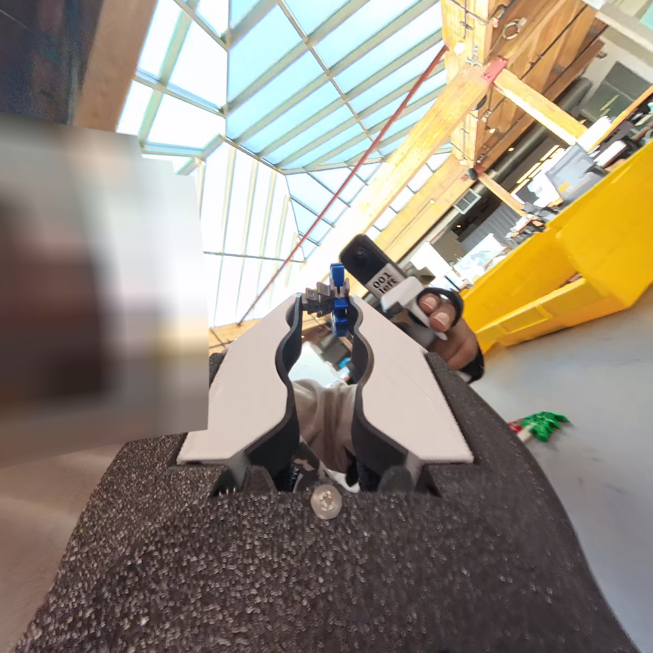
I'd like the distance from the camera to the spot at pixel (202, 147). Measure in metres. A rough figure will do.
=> 4.6 meters.
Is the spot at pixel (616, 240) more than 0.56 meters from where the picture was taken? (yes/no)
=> No.
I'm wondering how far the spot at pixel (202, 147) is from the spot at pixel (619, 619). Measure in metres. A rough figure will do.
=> 5.9 meters.
